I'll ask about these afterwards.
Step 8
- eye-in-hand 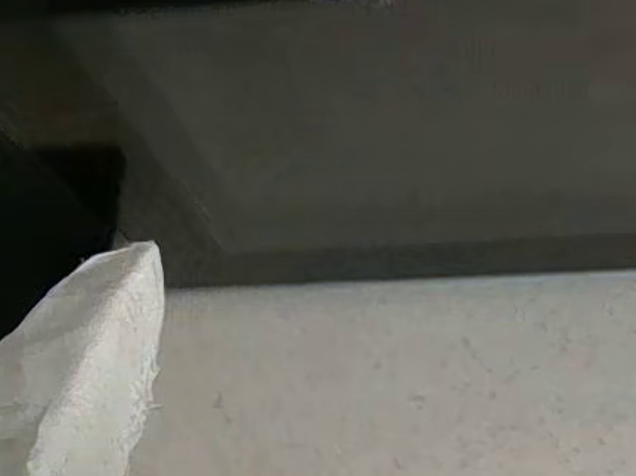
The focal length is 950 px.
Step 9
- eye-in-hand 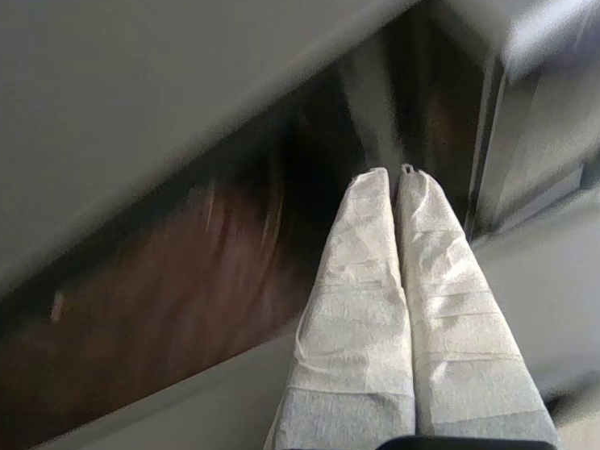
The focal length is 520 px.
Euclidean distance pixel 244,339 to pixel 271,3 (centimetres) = 27.2
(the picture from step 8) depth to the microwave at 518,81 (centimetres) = 31.7
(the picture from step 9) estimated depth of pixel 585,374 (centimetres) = 34.6
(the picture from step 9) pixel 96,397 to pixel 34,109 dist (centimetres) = 28.5
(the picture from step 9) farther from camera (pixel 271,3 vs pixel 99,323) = pixel 99,323
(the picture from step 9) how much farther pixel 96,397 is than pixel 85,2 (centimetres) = 22.6
